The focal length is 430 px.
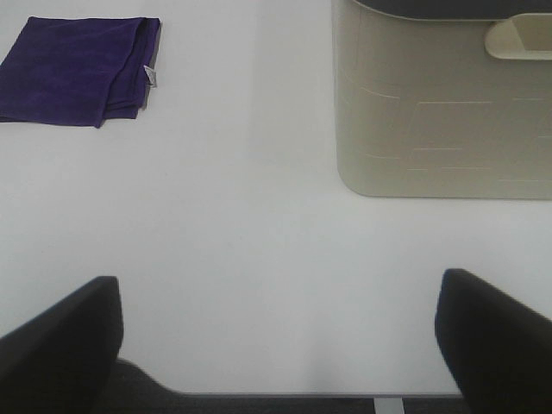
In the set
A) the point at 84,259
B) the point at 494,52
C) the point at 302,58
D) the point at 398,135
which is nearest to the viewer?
the point at 494,52

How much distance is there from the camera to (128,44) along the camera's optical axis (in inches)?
20.15

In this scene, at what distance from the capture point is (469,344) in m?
0.104

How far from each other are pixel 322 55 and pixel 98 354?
0.452 m

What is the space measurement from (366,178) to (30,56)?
0.416 meters

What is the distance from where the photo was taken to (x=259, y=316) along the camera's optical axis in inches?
13.33

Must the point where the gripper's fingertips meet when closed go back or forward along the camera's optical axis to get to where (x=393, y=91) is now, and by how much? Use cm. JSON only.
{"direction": "forward", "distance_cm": 15.7}

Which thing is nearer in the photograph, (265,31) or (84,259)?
(84,259)

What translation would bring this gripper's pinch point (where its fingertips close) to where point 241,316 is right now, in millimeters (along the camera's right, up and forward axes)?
(-27, -66, 218)

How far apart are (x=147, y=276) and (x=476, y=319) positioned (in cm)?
30.4

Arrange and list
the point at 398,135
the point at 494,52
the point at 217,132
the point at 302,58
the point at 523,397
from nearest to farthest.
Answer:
the point at 523,397 < the point at 494,52 < the point at 398,135 < the point at 217,132 < the point at 302,58

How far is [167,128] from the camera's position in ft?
1.468

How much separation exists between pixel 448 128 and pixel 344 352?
17.8 cm

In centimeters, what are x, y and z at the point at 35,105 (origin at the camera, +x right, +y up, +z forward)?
(-25.6, 9.2, 46.5)

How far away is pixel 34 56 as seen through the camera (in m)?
0.507

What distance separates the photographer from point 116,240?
1.241ft

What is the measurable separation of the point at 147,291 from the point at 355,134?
20.9cm

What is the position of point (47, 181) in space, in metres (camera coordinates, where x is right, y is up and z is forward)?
(-0.217, 0.010, 0.415)

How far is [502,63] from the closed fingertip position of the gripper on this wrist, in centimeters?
21.1

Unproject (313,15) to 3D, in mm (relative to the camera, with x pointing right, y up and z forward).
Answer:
(46, 221, 541)

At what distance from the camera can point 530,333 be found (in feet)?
0.276

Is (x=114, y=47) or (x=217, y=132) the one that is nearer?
(x=217, y=132)

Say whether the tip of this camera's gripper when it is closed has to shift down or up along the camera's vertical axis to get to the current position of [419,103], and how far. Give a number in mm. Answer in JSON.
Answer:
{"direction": "up", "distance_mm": 89}

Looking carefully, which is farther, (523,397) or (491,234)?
(491,234)

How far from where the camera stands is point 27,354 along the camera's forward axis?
7.9 centimetres

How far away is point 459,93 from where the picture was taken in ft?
0.893

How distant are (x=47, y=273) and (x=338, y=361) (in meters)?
0.247
